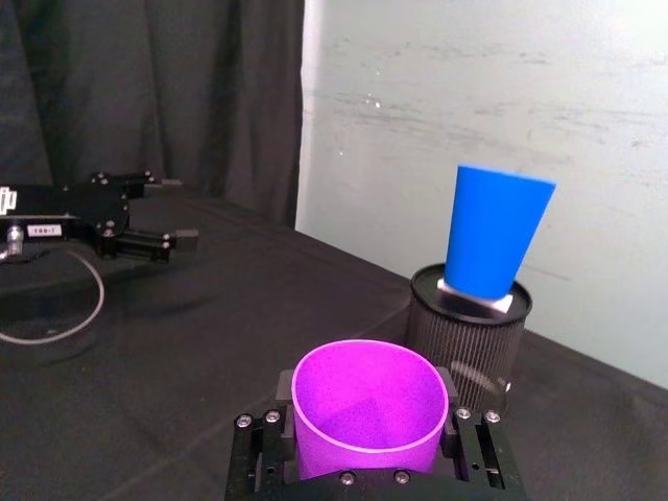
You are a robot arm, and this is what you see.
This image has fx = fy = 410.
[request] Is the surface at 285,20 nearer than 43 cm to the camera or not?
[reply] No
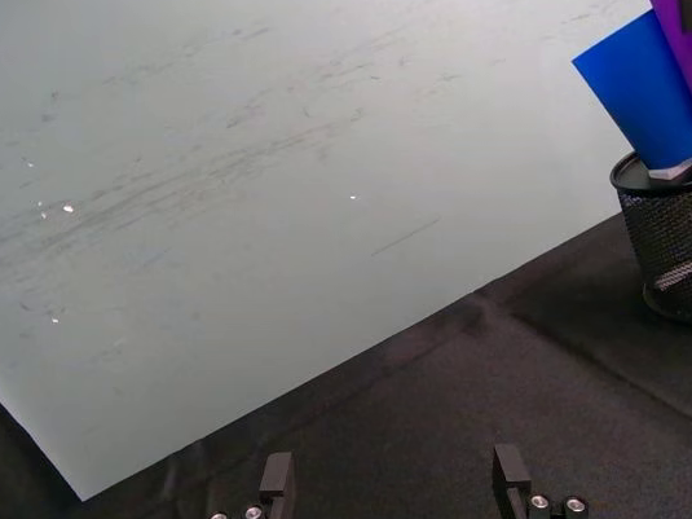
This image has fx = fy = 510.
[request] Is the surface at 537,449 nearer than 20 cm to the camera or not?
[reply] No
